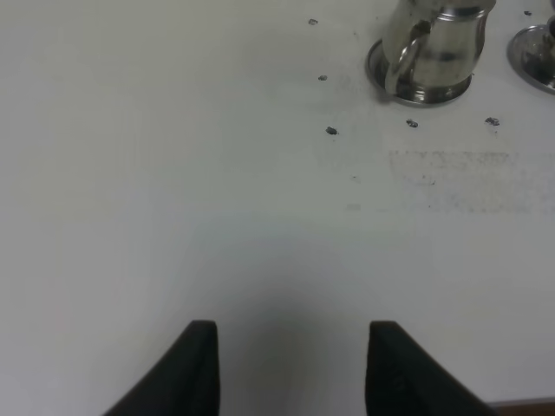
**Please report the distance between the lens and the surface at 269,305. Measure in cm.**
35.3 centimeters

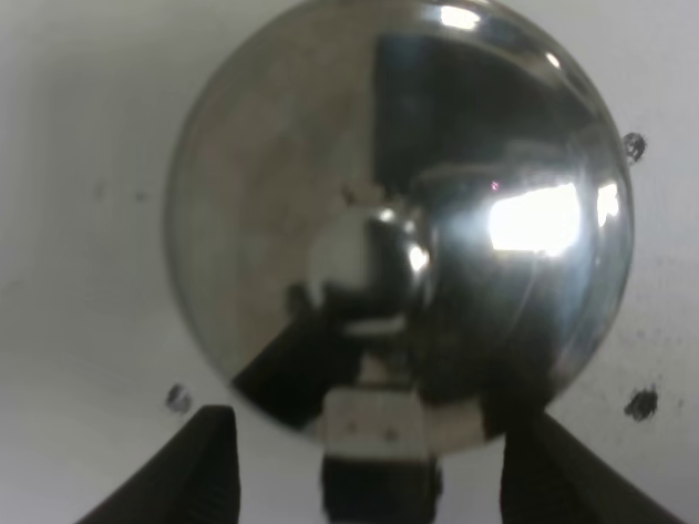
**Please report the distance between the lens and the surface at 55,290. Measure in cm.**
22.0 centimeters

